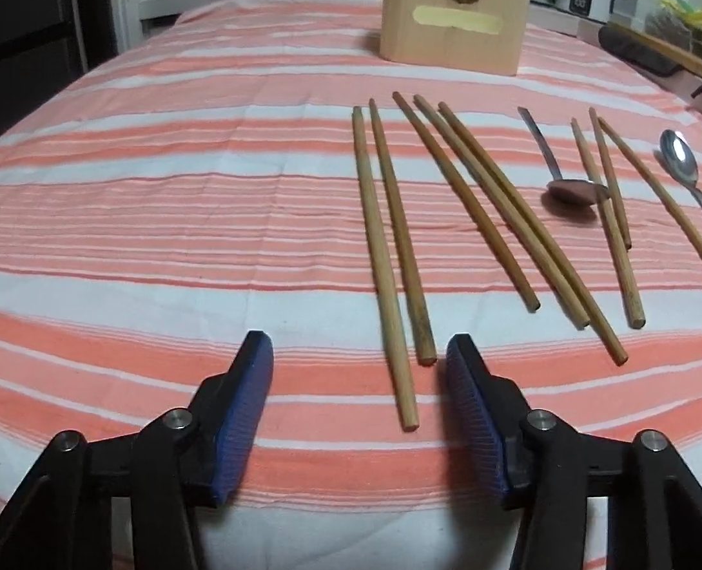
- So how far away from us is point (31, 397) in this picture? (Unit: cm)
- ~10.4 centimeters
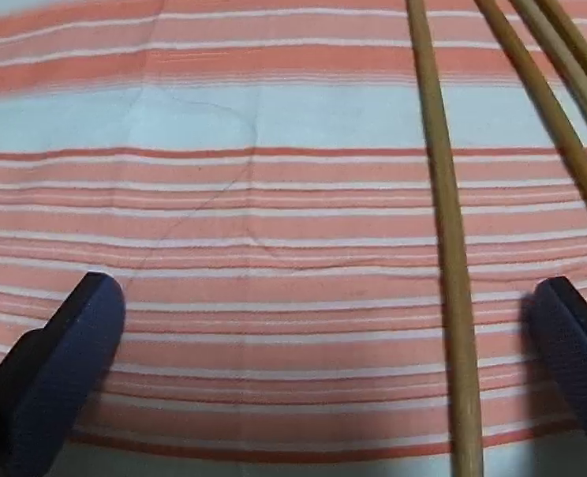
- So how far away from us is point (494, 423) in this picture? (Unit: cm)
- ~10.0 centimeters
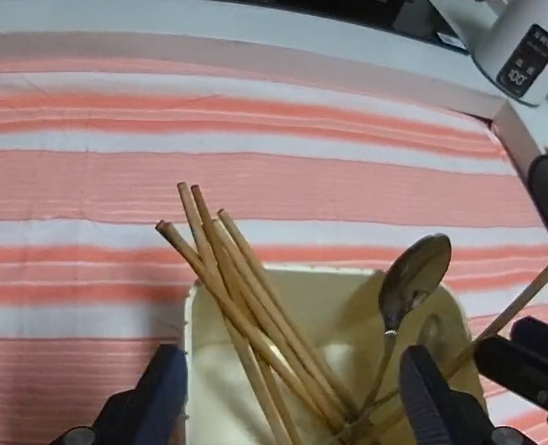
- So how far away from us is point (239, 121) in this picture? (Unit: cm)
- ~45.9 centimeters
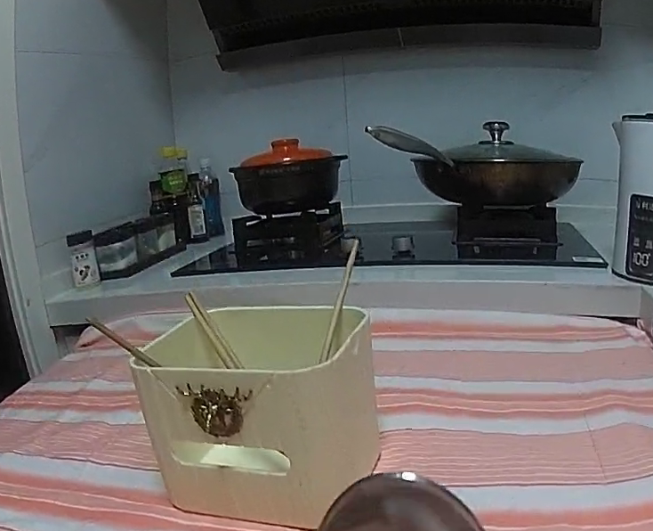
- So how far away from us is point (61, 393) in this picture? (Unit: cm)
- ~66.8 centimeters
